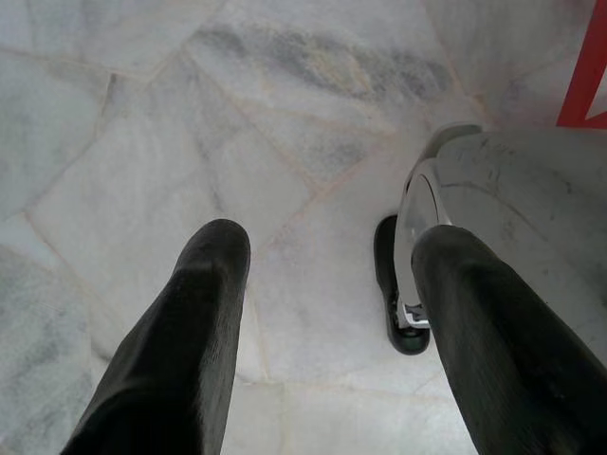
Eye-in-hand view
**Question:** Tell me the distance from the viewpoint to the pale marble floor near [142, 113]. [centimetres]
**Answer:** 61.6 cm

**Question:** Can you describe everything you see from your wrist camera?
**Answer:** Two dark gripper fingers reach in from the bottom of the view over a pale, veined stone floor. Near the right finger there is a greyish-white object with a rounded rim and a black, elongated piece beside it. A bit of something red and white shows at the upper right edge.

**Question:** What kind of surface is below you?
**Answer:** It is a pale, marble-like floor made of irregular pieces with grey veining.

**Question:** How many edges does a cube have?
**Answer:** A cube has twelve edges.

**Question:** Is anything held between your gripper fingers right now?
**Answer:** Nothing clearly held; the fingers are open

